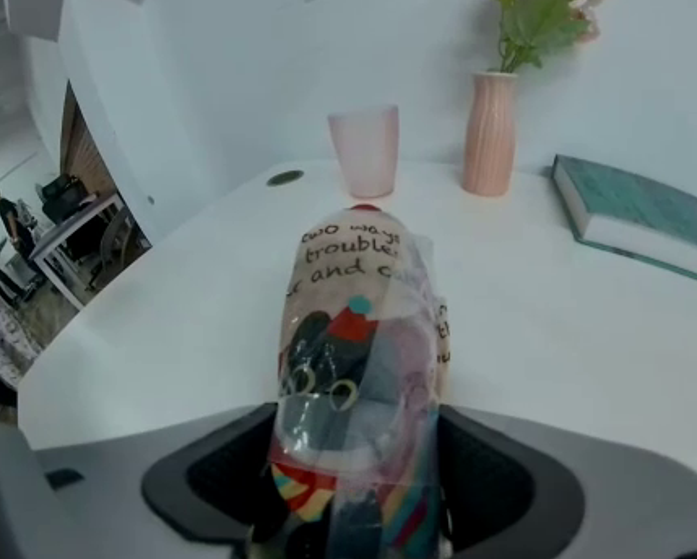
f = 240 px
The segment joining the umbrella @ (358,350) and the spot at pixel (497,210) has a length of 23.6 cm.
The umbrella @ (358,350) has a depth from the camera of 7.6 cm.
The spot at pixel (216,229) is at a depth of 30.7 cm.
